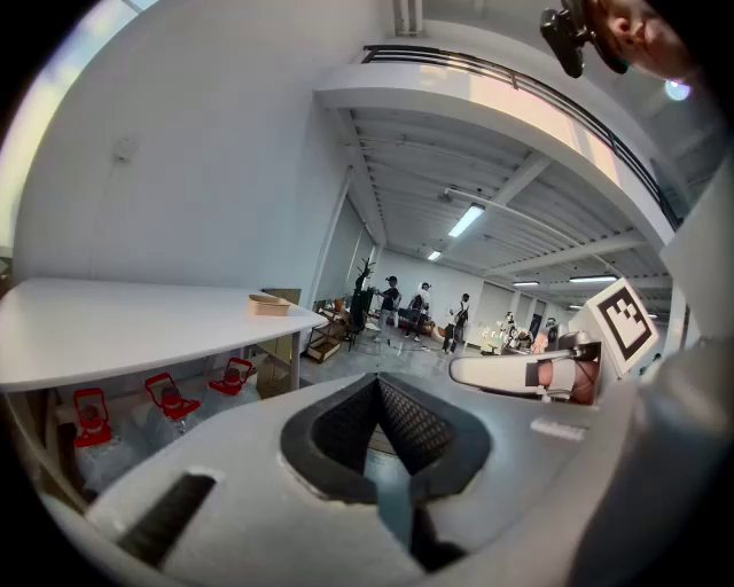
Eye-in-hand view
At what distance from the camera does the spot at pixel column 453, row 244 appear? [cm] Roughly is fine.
375 cm
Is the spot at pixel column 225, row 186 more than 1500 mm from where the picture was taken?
no
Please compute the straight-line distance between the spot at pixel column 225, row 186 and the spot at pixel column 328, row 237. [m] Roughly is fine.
1.39 m
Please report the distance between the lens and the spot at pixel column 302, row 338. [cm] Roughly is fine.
214 cm
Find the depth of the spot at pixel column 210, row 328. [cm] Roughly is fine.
36 cm
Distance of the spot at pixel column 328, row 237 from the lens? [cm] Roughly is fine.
205 cm
